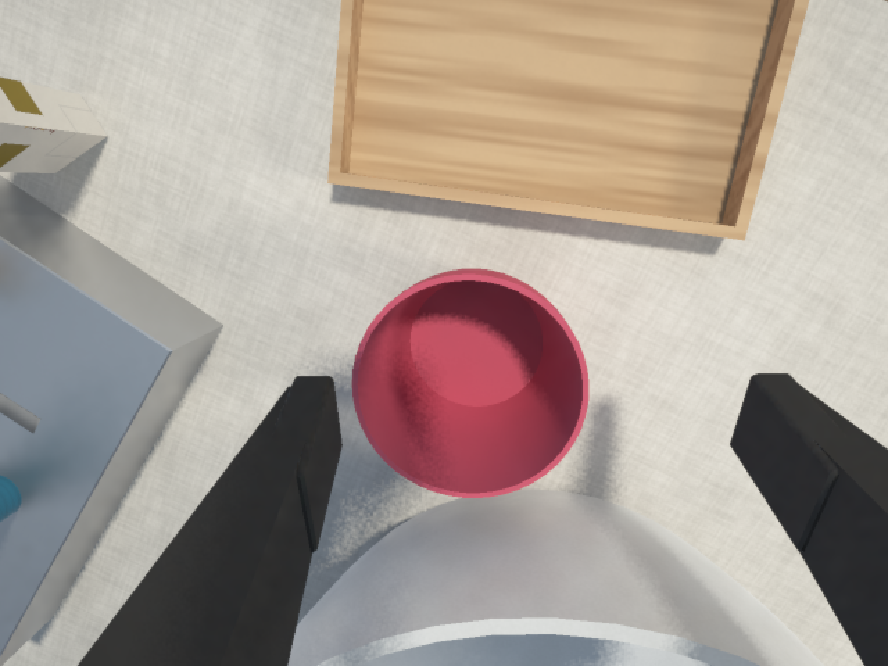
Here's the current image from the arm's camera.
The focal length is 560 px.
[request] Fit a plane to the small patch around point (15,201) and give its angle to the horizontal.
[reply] 90 degrees
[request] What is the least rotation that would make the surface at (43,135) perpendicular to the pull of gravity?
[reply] 89 degrees
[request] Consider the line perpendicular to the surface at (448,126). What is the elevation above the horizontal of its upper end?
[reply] 90 degrees
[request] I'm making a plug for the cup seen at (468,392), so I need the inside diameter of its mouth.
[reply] 5.5cm
